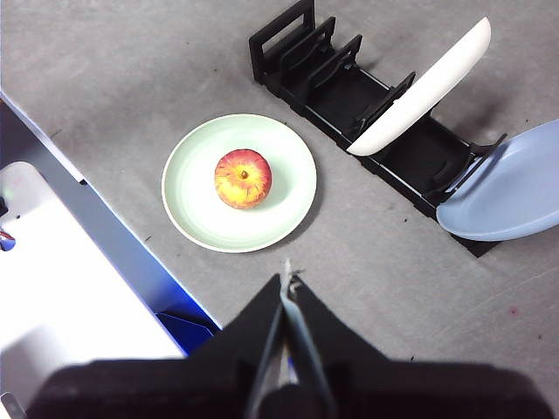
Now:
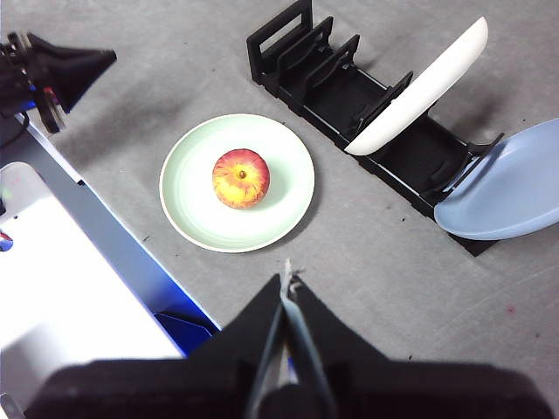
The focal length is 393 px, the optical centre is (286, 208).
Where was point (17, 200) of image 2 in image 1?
[20, 199]
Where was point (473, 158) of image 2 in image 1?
[476, 159]
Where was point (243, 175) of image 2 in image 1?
[245, 176]
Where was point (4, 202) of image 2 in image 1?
[6, 202]
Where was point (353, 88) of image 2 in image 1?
[355, 88]
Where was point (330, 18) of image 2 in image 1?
[332, 19]
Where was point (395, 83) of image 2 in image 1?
[397, 83]
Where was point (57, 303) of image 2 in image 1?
[58, 303]
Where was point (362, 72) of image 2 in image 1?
[364, 72]
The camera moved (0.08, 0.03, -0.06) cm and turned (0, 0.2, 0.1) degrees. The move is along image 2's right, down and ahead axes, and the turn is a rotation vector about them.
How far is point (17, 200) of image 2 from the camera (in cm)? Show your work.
In image 1: (20, 199)
Lens distortion: small
With the camera's turn undone = (20, 199) rotated by (0, -0.2, -0.1) degrees = (18, 199)
Shift in x = 18 - 17 = 1 px, too small to triangulate
Estimated depth ≈ 52.1 cm
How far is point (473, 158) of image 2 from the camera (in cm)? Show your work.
In image 1: (476, 159)
Lens distortion: small
With the camera's turn undone = (476, 159) rotated by (0, -0.2, -0.1) degrees = (474, 159)
Shift in x = 474 - 473 = 1 px, too small to triangulate
Estimated depth ≈ 51.1 cm
